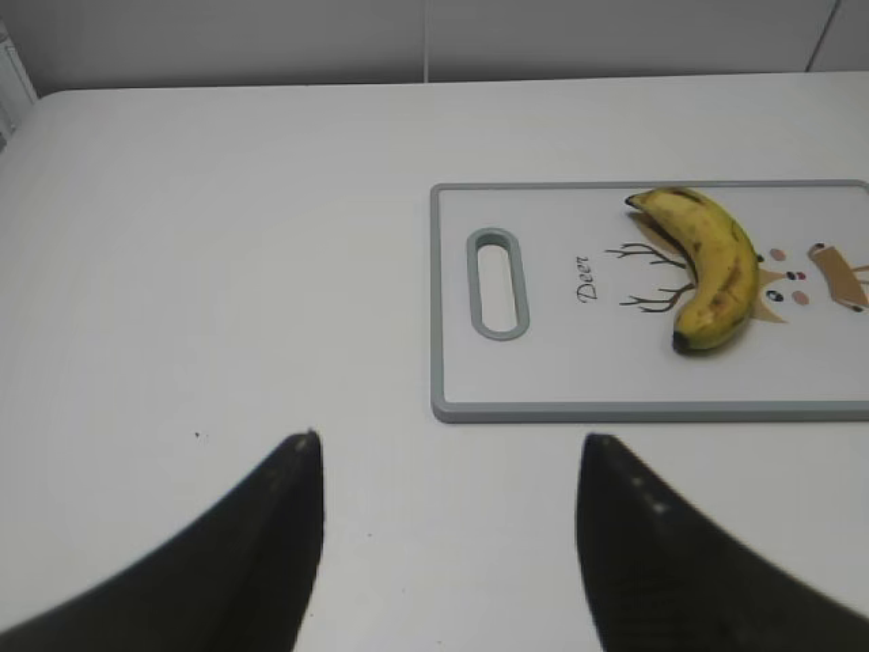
The gripper tips — how far from the banana at (716, 245)? Answer in a sentence.
The banana at (716, 245) is located 385 mm from the end effector's fingertips.

